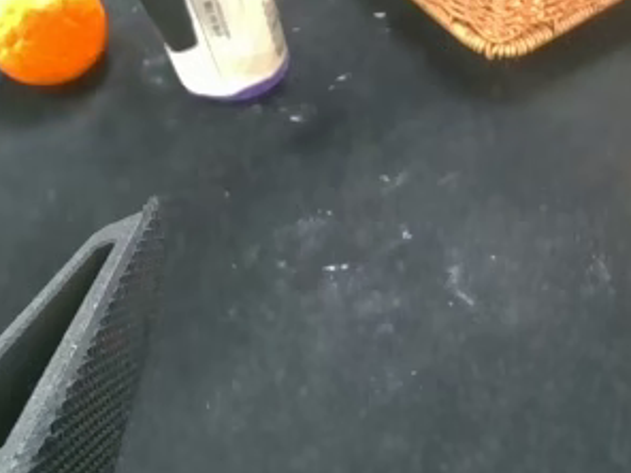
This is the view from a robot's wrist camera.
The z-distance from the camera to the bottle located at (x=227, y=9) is 351 millimeters.
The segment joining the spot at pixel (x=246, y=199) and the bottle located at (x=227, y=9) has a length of 94 millimeters.
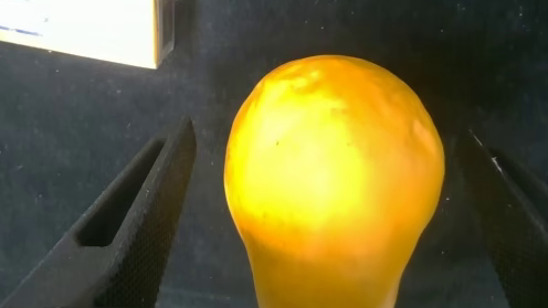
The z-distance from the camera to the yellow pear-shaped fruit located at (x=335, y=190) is 82 millimeters.
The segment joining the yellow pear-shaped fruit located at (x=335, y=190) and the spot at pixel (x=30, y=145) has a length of 134 millimeters.
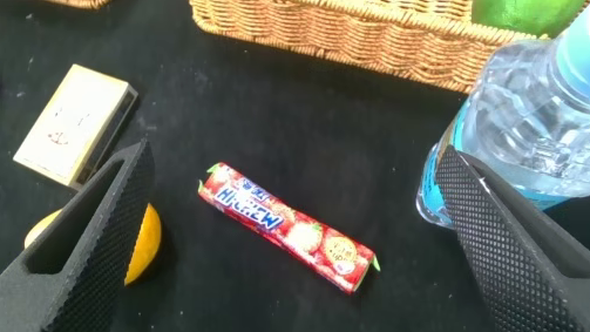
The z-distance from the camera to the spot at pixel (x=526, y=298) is 83 millimeters.
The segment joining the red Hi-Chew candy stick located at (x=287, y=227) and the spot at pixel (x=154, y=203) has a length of 110 millimeters.
